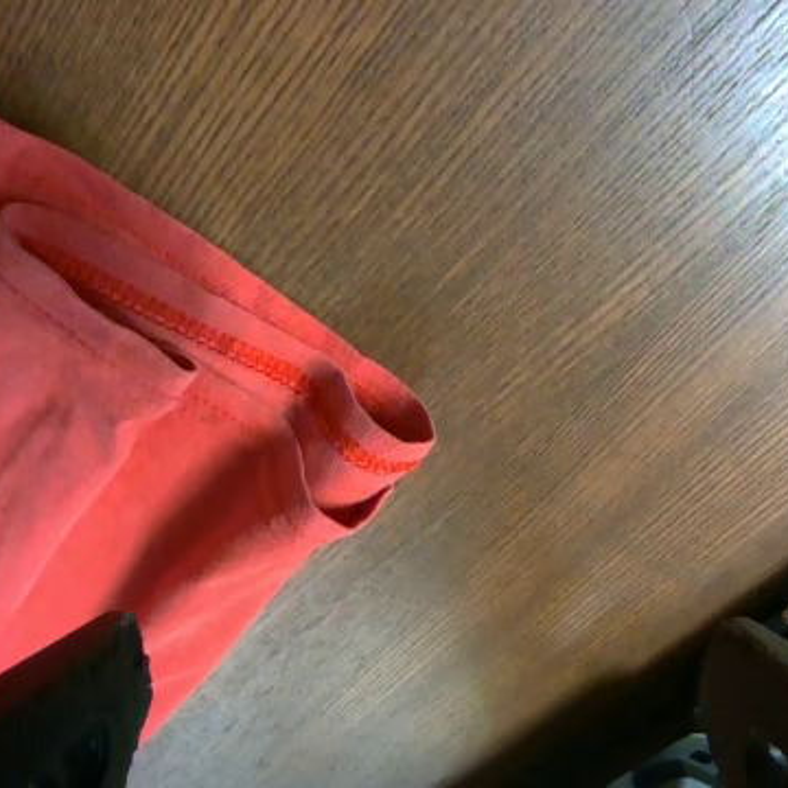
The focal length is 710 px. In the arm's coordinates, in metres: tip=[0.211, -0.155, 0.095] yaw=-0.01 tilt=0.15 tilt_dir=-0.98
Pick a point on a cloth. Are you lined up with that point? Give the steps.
Cloth: at (64, 434)
Spot straight below the gripper: (393, 315)
Offset right in the picture ≈ -0.088 m
Offset up in the picture ≈ -0.028 m
Picture right, in the arm's axes = (cos(yaw), sin(yaw)) = (cos(-0.01), sin(-0.01)) = (1.000, -0.010)
Picture up, in the arm's axes = (-sin(yaw), cos(yaw)) = (0.010, 1.000)
Move = offset right · picture right + offset up · picture up = -0.088 · (1.000, -0.010) + (-0.028) · (0.010, 1.000) = (-0.088, -0.027) m
Goal = tip + move = (0.211, -0.155) + (-0.088, -0.027) = (0.123, -0.182) m
Distance to move = √((-0.088)² + (-0.027)²) = 0.092 m
Lined up (within 0.02 m)? 0.092 ≥ 0.02, so no
